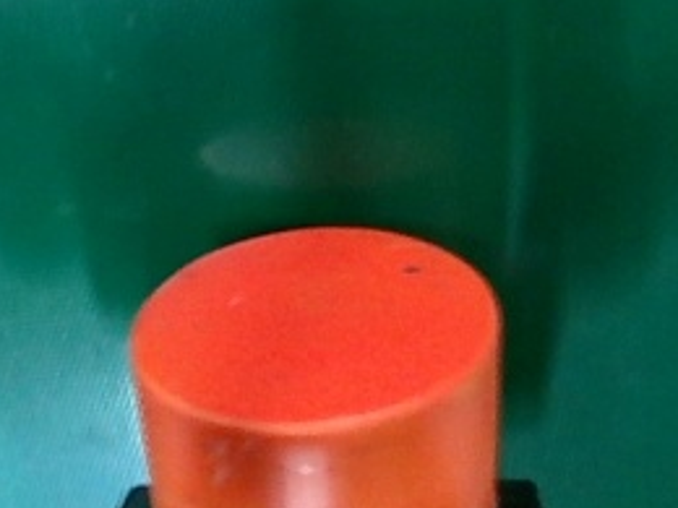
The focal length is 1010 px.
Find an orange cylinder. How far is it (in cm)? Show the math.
Pixel: (319, 366)
Endpoints: (155, 497), (494, 497)
Apparent span = 494 - 155 = 339 px
True span ≈ 4.1 cm
Depth = focal length * true span / apparent span = 1010 * 4.1 / 339 = 12.2 cm
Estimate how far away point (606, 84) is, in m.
0.145
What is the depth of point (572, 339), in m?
0.161
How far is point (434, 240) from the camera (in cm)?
15.3
